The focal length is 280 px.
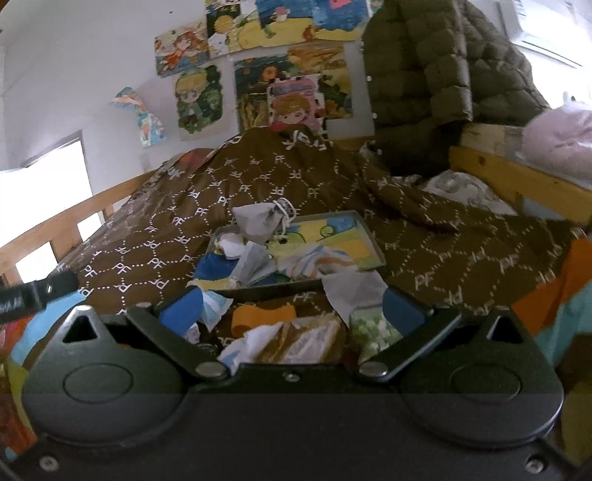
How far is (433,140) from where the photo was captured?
68.7 cm

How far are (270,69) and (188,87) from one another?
0.424 meters

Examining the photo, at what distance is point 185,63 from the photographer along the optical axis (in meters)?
1.103

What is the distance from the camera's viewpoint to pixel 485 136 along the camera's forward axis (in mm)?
533

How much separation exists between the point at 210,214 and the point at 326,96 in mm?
772

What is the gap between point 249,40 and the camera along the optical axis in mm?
1055

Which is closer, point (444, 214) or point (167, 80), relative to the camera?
point (444, 214)

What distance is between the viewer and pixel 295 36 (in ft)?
3.406

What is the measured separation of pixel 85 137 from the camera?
4.109 feet

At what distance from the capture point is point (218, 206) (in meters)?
0.766

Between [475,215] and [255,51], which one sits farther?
[255,51]

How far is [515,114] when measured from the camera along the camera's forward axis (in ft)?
1.706

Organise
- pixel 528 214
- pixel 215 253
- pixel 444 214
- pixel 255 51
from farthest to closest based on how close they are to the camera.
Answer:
pixel 255 51 > pixel 215 253 > pixel 444 214 > pixel 528 214

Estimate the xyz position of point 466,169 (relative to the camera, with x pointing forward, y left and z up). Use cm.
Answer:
(60.2, -41.1, 17.1)

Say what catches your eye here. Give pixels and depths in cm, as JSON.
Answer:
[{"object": "brown quilt", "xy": [229, 192], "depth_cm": 80.1}, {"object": "shallow tray", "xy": [374, 246], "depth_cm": 54.8}]

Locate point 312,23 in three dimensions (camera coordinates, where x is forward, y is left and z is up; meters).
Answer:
(1.010, -0.039, 0.993)

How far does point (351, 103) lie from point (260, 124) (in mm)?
426

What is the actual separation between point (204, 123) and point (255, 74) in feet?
1.125
